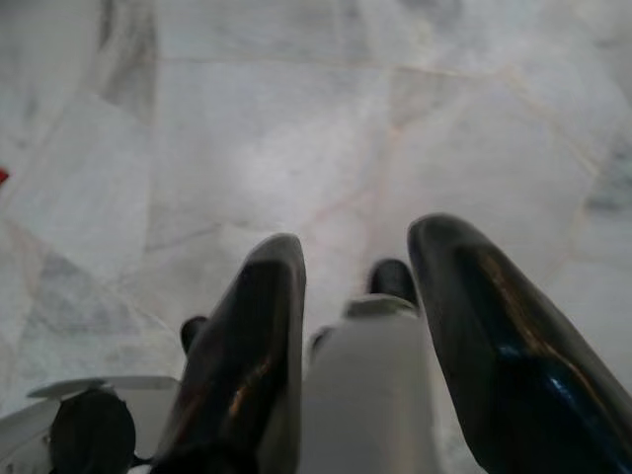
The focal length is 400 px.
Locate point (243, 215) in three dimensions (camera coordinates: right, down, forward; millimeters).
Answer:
(-118, -30, 662)

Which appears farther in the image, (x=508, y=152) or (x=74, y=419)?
(x=508, y=152)

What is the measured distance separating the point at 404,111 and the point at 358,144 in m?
0.09

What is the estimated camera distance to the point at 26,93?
81.5 centimetres

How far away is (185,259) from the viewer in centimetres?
68.2

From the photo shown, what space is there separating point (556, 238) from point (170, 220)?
2.018 ft

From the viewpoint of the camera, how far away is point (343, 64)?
629 millimetres

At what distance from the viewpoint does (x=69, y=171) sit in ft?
2.46

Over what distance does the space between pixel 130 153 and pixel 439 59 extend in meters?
0.55

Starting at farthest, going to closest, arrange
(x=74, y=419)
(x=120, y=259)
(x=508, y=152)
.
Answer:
1. (x=120, y=259)
2. (x=508, y=152)
3. (x=74, y=419)

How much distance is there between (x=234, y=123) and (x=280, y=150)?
3.67 inches

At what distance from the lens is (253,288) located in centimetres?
6.6

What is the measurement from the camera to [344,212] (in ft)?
2.07

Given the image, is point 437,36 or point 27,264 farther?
point 27,264

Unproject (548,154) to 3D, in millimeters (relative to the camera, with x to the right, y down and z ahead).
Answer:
(344, -117, 580)

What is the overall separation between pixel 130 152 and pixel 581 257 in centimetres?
75.3

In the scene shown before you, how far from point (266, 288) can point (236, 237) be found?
0.61 meters

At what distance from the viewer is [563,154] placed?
1.894 ft

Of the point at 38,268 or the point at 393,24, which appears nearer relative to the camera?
the point at 393,24

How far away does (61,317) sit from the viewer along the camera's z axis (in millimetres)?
735

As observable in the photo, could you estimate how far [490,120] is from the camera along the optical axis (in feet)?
1.94

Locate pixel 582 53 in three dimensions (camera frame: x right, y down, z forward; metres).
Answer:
(0.388, -0.261, 0.571)

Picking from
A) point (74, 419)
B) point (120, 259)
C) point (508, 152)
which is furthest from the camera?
point (120, 259)
